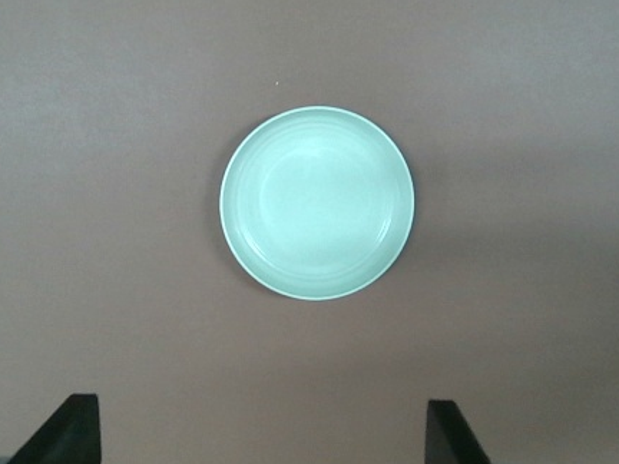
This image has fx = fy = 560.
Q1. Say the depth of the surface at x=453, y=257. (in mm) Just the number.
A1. 543

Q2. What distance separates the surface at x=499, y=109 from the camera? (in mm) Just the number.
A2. 518

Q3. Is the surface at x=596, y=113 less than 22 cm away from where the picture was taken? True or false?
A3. False.

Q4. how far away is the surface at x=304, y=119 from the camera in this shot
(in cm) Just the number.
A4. 51.2

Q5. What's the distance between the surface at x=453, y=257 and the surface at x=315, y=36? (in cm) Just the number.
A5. 24.6

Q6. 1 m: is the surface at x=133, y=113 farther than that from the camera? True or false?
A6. False.

